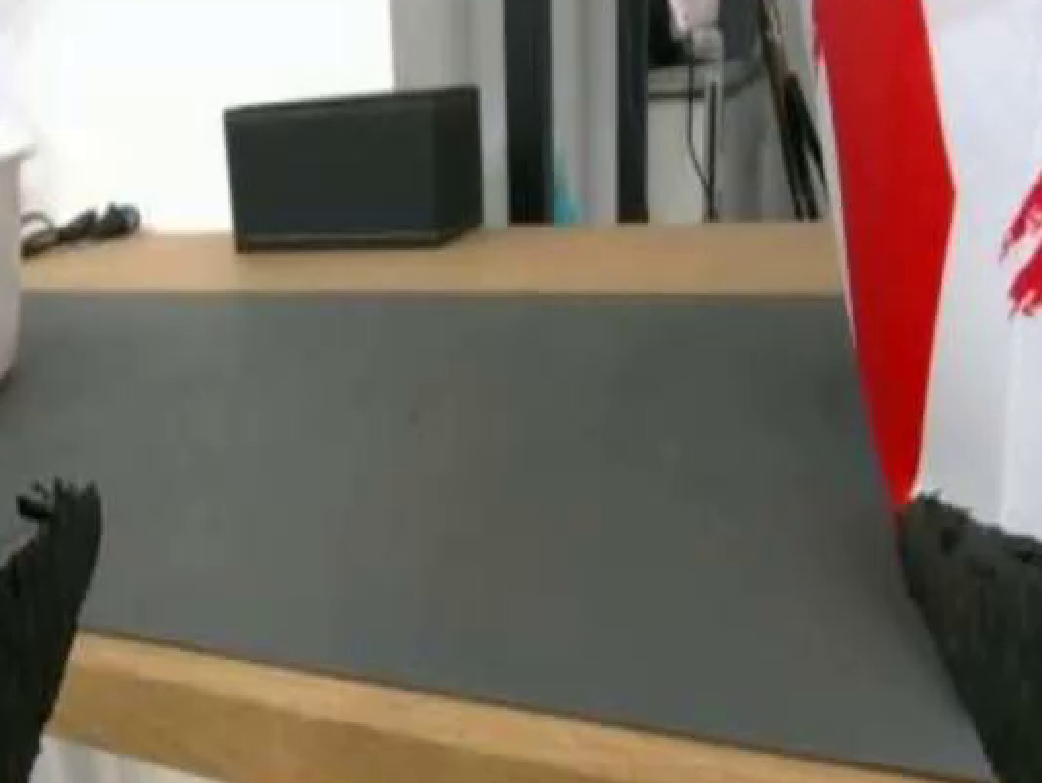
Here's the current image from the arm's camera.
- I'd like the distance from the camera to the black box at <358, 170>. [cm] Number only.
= 81.5
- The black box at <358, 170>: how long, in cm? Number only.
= 22.3
